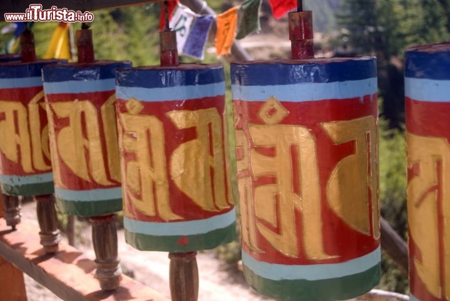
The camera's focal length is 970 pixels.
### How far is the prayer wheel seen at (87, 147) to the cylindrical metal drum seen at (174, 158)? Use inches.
Close to 14.0 inches.

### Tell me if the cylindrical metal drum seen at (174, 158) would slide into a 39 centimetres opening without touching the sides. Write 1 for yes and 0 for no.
1

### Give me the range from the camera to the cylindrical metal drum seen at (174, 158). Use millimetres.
That's 2007 millimetres.

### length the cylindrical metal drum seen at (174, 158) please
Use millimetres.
Roughly 384 millimetres at its longest.

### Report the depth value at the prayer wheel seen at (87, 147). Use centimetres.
Looks like 228.6 centimetres.

